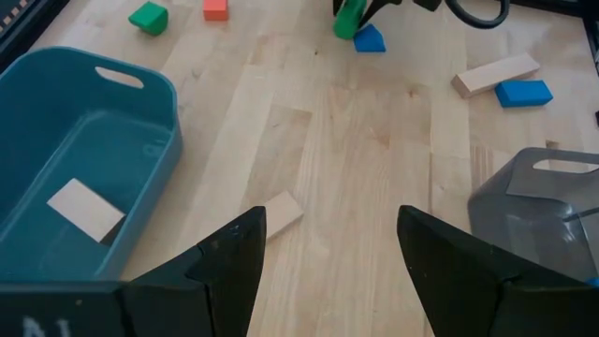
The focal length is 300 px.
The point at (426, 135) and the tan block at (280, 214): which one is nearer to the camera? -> It looks like the tan block at (280, 214) is nearer.
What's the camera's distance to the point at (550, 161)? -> 283 millimeters from the camera.
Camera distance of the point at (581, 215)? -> It's about 318 millimeters away.
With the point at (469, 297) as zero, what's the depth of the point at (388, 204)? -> by 246 millimeters
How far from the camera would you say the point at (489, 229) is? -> That's 308 millimeters.
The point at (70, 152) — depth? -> Maybe 307 millimeters.
